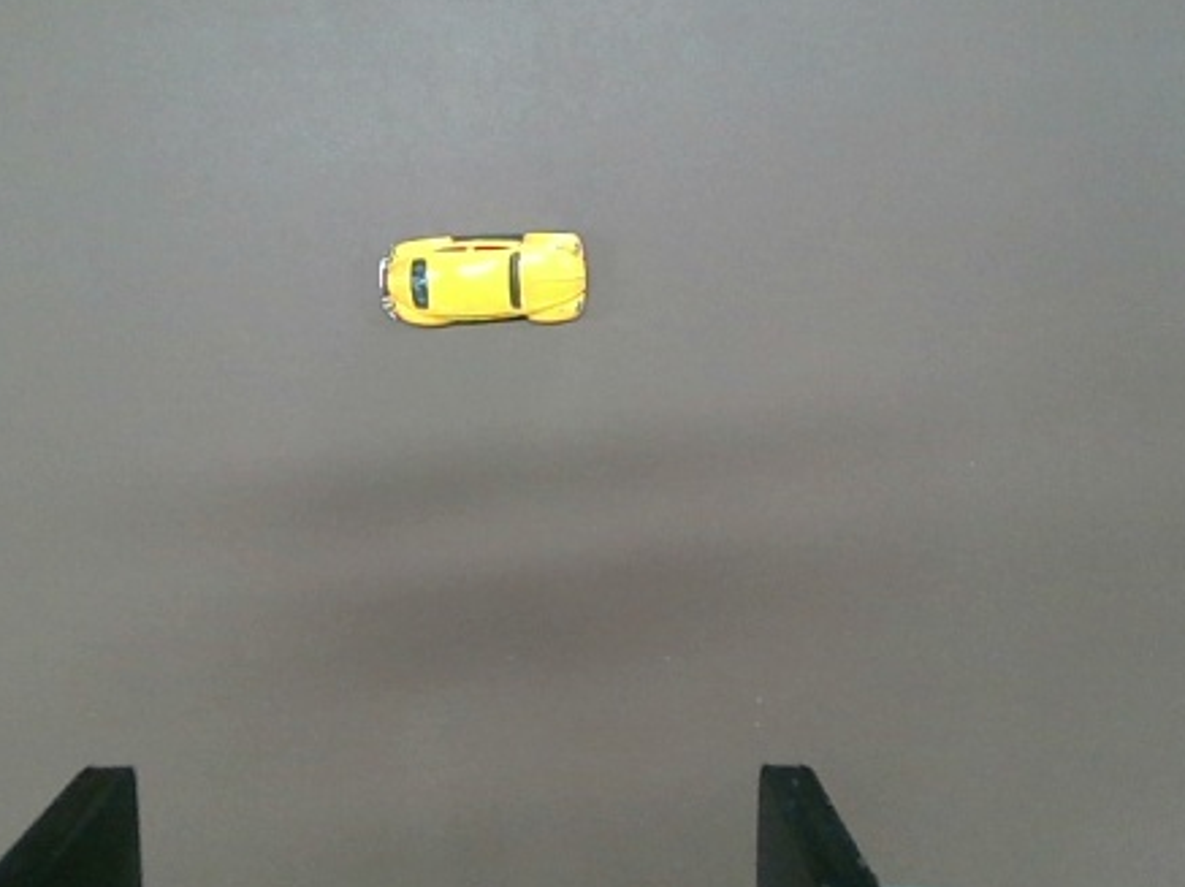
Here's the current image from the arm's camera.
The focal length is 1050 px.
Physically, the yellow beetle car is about 11.0 cm in length.
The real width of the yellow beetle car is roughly 4.5 cm.
